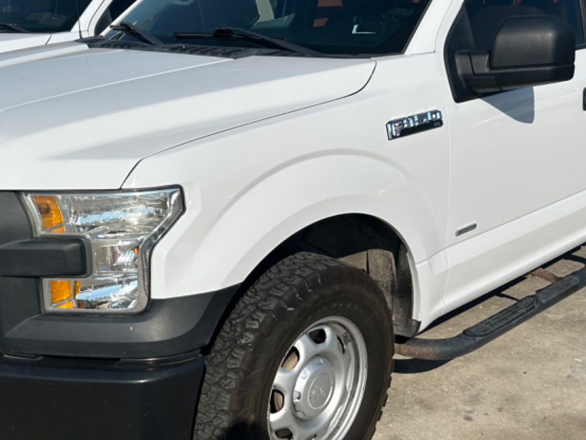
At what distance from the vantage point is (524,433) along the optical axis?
3425 millimetres

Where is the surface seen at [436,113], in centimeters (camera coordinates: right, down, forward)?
(50, -37, 306)

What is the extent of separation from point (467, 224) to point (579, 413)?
971 mm

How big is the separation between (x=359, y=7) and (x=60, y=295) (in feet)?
5.37

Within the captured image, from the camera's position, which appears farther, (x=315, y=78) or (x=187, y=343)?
(x=315, y=78)

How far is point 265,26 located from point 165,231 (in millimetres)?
1420

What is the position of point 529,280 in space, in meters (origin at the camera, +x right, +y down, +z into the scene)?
(1.39, 0.36, 5.19)

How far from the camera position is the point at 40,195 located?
2.27m

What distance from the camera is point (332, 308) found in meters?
2.74

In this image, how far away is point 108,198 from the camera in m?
2.25

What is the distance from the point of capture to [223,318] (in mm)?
2539

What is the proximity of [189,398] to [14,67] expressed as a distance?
5.10 feet

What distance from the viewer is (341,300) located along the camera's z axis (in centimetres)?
277

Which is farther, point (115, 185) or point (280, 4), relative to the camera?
point (280, 4)

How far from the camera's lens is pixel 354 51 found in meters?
3.14

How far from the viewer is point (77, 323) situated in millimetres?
2291

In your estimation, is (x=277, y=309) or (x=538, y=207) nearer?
(x=277, y=309)

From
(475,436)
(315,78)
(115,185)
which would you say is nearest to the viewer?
(115,185)

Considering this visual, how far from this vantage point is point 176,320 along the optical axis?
2289 mm

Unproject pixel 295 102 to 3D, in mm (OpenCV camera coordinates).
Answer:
(9, -357, 2696)

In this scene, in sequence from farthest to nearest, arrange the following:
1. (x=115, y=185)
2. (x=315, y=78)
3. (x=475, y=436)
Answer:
(x=475, y=436), (x=315, y=78), (x=115, y=185)

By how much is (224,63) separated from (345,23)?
1.73 feet

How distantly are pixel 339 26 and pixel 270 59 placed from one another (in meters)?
0.36
